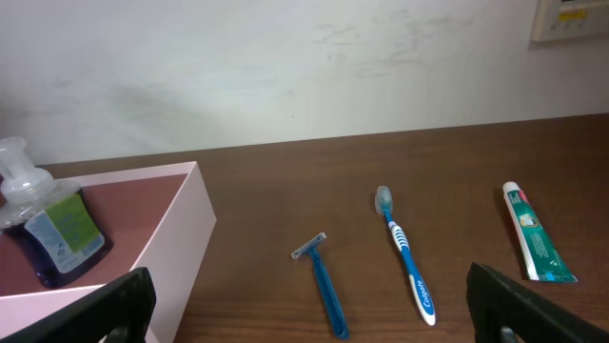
Prompt: The toothbrush at pixel column 383, row 203 is on the left or the right of the end effector? Tell me briefly.
Response: I'd say right.

Prompt: The toothpaste tube at pixel column 546, row 267 is on the left or the right of the end effector? Tell me briefly.
Response: I'd say right.

Prompt: The bottle at pixel column 62, row 241 is on the left or the right of the end effector? Tell me briefly.
Response: I'd say left.

Prompt: how far till the fingertips are even with the toothpaste tube at pixel column 546, row 267
No need to be exact. Tell me briefly.
Response: Roughly 144 mm.

Prompt: what depth is the blue razor at pixel column 307, row 249 at
No need to be exact. Tell me briefly.
Response: Estimated at 346 mm.

Prompt: What advance is still needed to bring the fingertips level with the bottle at pixel column 62, row 241? No need to be exact. Tell me briefly.
Response: I'd say 203 mm.

